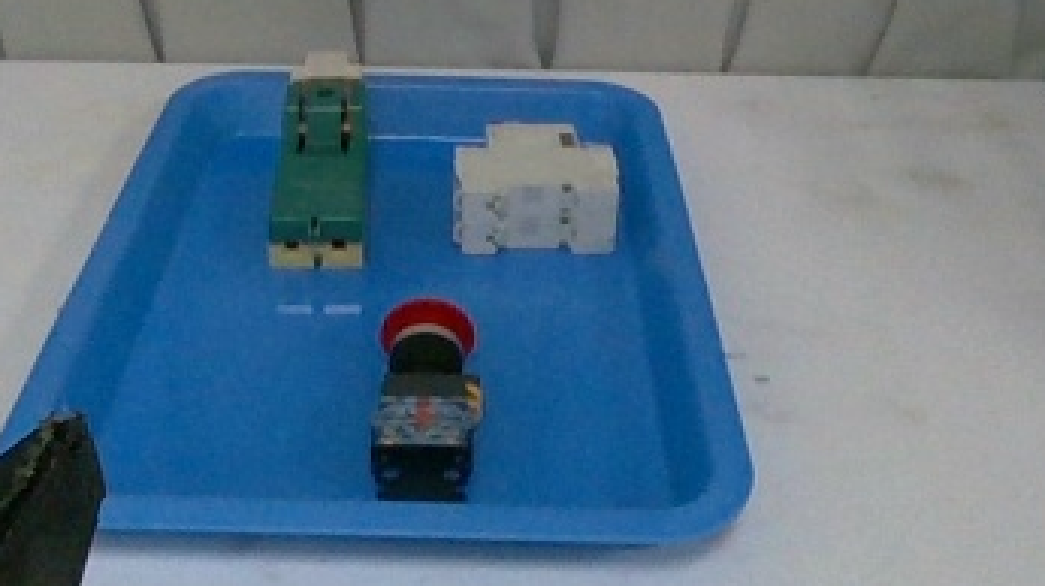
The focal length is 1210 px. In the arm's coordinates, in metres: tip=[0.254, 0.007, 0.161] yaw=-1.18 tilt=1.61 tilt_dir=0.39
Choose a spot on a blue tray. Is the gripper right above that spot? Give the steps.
Blue tray: pixel (225, 373)
Spot straight below the gripper: below the picture
Offset right in the picture ≈ -0.100 m
Offset up in the picture ≈ 0.325 m
Picture right, in the arm's axes = (cos(yaw), sin(yaw)) = (cos(-1.18), sin(-1.18)) = (0.381, -0.925)
Picture up, in the arm's axes = (-sin(yaw), cos(yaw)) = (0.925, 0.381)
Move = offset right * picture right + offset up * picture up = -0.100 * (0.381, -0.925) + 0.325 * (0.925, 0.381) = (0.263, 0.216) m
Goal = tip + move = (0.254, 0.007) + (0.263, 0.216) = (0.517, 0.223) m
Distance to move = sqrt(0.263^2 + 0.216^2) = 0.340 m
Lined up (within 0.02 m)? 0.340 >= 0.02, so no
